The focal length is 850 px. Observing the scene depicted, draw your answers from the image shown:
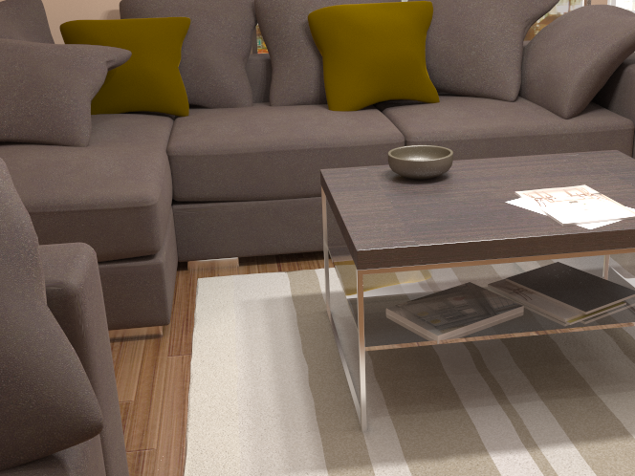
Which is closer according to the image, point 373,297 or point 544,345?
point 373,297

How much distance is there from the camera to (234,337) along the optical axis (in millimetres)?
3018

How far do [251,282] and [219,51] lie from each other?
4.38 feet

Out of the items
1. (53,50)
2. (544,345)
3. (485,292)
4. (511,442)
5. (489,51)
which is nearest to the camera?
(511,442)

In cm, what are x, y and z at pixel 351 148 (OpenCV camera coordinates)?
(14, -37, 355)

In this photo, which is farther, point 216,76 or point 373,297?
point 216,76

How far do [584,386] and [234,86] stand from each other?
2.39 m

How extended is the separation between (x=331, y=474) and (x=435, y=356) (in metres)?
0.75

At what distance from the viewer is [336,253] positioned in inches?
119

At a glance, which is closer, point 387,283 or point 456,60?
point 387,283

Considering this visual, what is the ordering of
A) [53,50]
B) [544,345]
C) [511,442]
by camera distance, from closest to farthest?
[511,442], [544,345], [53,50]

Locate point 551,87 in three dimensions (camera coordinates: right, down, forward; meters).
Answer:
(1.04, -0.67, 3.77)

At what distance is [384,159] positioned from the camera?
141 inches

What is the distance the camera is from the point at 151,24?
4.17 m

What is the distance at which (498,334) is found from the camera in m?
2.36

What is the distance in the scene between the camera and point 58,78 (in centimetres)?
346

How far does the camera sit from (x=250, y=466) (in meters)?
2.27

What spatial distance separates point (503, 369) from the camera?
2.71 metres

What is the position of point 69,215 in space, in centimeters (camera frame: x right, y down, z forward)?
(-83, -7, 286)

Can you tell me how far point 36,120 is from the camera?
134 inches

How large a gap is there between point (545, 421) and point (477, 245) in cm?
58

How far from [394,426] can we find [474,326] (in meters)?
0.37

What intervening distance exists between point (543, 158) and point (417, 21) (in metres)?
1.36
